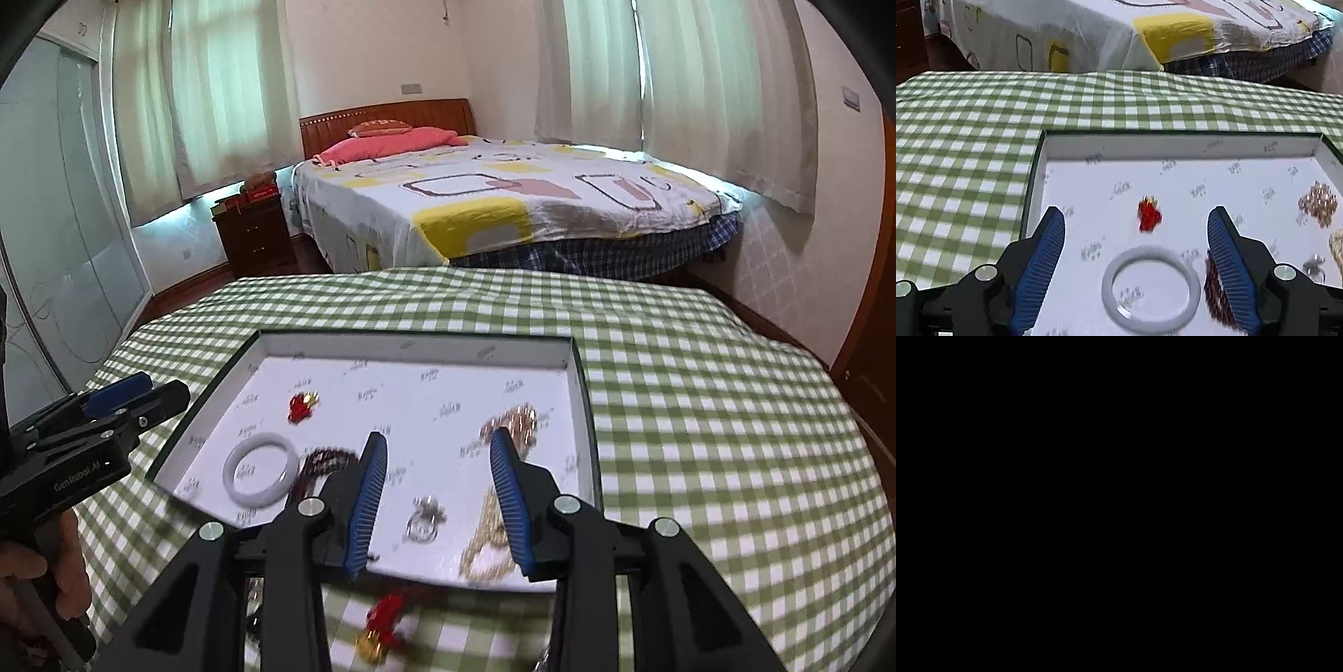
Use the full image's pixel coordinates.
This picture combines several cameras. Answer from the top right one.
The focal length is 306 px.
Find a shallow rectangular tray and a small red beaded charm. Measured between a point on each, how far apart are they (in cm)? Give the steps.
Shallow rectangular tray: pixel (1176, 142), depth: about 31.1 cm
Small red beaded charm: pixel (1149, 216), depth: about 24.5 cm
Offset across the image: about 6.7 cm
Depth offset = 31.1 - 24.5 = 6.6 cm
Distance = sqrt(offset across the image^2 + depth offset^2) = sqrt(6.7^2 + 6.6^2) = 9.4 cm
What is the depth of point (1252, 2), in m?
1.076
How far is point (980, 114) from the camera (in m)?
0.353
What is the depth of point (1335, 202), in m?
0.256
